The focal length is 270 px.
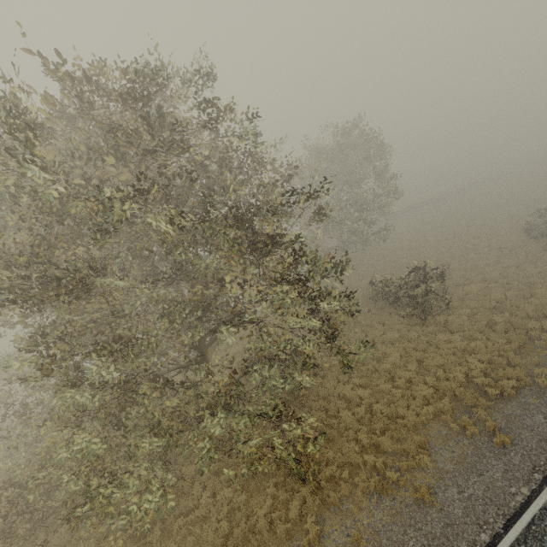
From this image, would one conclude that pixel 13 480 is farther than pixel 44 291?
Yes

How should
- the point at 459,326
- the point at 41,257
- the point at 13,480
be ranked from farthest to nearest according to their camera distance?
1. the point at 459,326
2. the point at 13,480
3. the point at 41,257

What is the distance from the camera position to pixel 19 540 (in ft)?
36.2

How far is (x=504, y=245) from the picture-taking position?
25.3 metres

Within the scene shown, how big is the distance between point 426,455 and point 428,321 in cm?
903

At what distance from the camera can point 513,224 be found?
97.7 feet

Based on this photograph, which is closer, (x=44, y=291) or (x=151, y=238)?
(x=44, y=291)

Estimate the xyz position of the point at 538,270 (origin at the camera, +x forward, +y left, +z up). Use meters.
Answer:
(20.19, -19.59, 0.22)

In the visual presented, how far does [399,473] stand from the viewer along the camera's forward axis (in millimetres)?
9789

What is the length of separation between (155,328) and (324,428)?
861 cm

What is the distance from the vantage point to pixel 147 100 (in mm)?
6578

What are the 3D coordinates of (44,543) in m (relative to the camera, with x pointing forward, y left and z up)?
(10.57, 8.84, -10.42)

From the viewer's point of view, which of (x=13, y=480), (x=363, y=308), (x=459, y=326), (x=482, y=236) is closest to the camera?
(x=13, y=480)

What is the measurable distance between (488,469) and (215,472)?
10510 mm

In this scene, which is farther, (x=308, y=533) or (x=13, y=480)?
(x=13, y=480)

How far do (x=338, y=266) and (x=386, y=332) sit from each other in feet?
34.4

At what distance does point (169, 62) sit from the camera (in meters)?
7.36

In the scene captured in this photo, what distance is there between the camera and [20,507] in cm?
1000

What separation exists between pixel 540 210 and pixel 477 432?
80.9ft

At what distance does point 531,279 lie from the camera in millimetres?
19297
